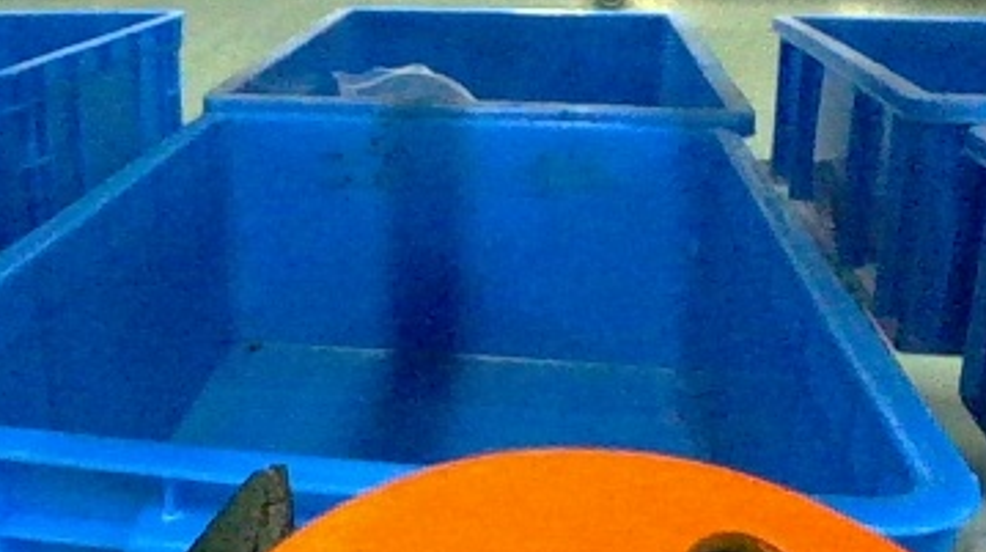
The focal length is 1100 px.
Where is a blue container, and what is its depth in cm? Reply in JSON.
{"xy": [608, 67], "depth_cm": 107.9}
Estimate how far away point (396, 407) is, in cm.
65.7
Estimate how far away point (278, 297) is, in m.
0.718
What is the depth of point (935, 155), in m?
0.679
